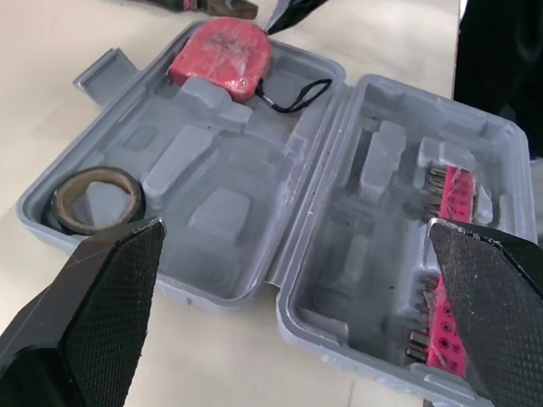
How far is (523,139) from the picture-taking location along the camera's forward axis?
0.859 ft

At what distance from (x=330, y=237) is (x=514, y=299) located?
13.5 cm

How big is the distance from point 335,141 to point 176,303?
0.131 m

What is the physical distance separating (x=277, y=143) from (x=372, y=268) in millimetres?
95

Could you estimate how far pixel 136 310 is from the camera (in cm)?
8.0

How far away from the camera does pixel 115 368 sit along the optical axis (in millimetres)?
69

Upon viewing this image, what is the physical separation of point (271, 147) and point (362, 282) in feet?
0.319

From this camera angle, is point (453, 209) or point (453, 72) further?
point (453, 72)

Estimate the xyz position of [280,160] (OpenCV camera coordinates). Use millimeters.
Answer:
(5, -26, 233)

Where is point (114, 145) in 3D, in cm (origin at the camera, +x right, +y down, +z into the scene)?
(-9.0, -3.4, 21.8)

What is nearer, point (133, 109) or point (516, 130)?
point (133, 109)

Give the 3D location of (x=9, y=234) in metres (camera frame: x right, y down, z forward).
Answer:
(-0.126, 0.015, 0.181)

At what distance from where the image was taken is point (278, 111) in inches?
9.95

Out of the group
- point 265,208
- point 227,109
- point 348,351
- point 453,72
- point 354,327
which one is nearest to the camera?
point 348,351

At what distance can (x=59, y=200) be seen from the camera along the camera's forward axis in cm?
18.6

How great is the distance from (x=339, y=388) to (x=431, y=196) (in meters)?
0.125

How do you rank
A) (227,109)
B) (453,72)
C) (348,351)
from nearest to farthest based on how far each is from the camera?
(348,351) < (227,109) < (453,72)

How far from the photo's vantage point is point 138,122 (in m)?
0.232

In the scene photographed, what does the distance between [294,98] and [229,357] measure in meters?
0.176

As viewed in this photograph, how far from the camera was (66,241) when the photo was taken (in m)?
0.169

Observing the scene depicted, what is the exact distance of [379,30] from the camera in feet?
1.160

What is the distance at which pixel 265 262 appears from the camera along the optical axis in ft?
0.584

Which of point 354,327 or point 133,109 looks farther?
point 133,109
